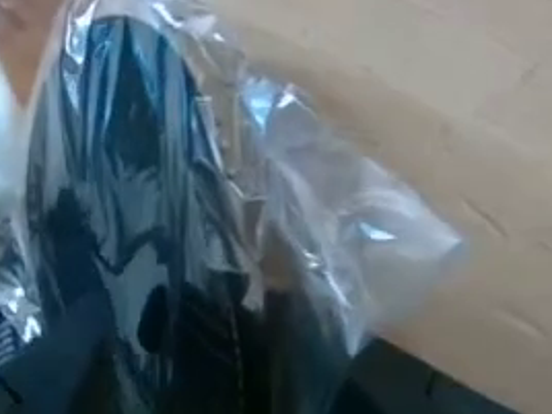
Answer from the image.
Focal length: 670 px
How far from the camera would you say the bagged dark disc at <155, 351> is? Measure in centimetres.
9.9 cm
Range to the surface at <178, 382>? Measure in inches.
3.9 in
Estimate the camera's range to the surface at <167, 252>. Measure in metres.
0.098 m
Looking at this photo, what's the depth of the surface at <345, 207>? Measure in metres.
0.101 m
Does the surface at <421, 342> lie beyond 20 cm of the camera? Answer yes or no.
No
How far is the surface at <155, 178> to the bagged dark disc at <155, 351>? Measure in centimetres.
2.6 cm
